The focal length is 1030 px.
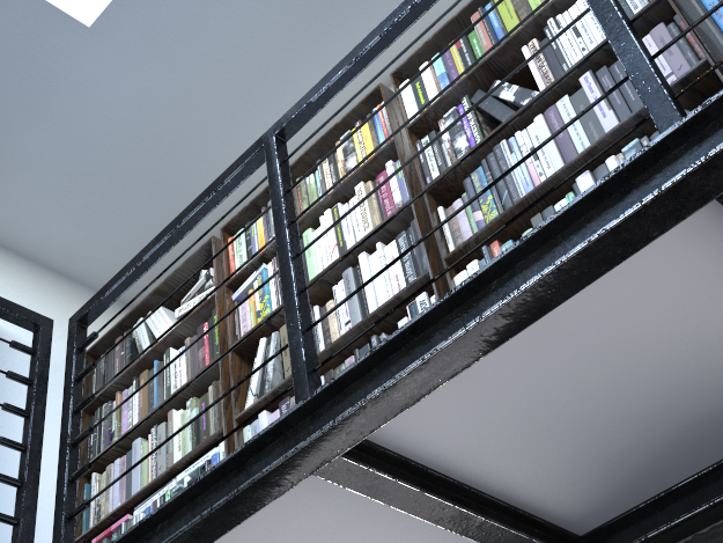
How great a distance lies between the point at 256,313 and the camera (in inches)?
136

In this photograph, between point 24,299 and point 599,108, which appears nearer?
point 599,108

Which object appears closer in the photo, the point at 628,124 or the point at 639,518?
the point at 639,518

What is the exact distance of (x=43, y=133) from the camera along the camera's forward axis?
384 cm

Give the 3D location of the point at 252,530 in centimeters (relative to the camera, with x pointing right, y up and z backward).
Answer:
(-23, -55, -221)

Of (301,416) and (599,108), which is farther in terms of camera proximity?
(599,108)

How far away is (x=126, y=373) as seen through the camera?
391 centimetres

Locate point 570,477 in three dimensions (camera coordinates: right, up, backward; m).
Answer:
(0.44, -0.43, -2.23)

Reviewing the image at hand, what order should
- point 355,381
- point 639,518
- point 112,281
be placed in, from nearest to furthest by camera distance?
point 355,381 → point 639,518 → point 112,281

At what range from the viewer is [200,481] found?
6.74 feet

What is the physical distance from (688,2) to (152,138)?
6.68 ft

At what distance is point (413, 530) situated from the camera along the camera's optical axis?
2.31m

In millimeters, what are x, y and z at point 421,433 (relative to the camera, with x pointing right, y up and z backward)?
(116, -314, -2030)

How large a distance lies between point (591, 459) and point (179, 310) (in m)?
2.01

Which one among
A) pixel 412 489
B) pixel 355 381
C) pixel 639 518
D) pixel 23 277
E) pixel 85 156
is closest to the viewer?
pixel 355 381

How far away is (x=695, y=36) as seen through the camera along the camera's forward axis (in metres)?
2.51

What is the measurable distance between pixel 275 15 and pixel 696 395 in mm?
2161

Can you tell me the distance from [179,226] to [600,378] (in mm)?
1176

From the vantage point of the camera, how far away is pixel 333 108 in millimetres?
3968

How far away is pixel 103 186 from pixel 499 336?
273 cm

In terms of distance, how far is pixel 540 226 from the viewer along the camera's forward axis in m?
1.66

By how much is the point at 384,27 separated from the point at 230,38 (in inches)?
58.8

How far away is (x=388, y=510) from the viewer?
2225mm
